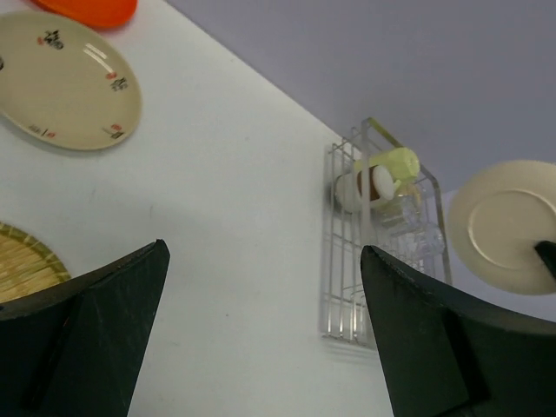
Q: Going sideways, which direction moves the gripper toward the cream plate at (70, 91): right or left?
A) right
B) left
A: B
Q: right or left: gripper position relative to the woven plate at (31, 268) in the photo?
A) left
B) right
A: B
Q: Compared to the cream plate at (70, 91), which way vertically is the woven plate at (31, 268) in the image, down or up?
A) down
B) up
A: A
